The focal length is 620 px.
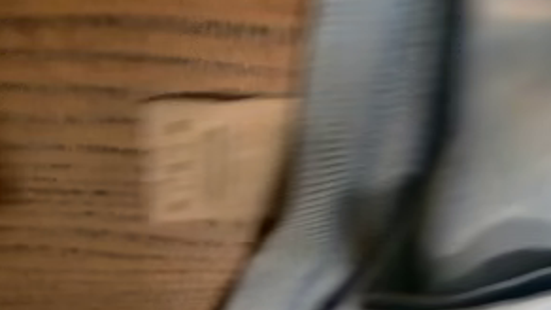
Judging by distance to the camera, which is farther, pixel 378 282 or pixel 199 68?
pixel 378 282

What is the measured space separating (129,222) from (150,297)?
22mm

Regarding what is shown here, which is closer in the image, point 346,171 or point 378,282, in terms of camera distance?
point 346,171

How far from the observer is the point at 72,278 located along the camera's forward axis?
0.395 ft

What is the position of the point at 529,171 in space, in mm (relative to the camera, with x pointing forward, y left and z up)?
(121, -50, -3)

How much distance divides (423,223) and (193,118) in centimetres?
5.4

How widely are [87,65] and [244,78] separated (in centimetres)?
2.4

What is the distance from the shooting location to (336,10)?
0.10m

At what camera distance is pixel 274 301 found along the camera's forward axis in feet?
0.44

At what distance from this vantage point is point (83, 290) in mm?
123

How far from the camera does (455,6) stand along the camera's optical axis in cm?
9.8

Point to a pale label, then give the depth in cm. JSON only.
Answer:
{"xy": [204, 159], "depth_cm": 10.8}

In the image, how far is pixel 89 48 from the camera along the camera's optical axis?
9.2 cm

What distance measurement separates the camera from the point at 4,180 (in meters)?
0.10

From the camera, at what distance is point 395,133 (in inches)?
4.37

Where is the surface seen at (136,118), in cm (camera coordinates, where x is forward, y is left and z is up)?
(10.1, 2.3, 0.6)
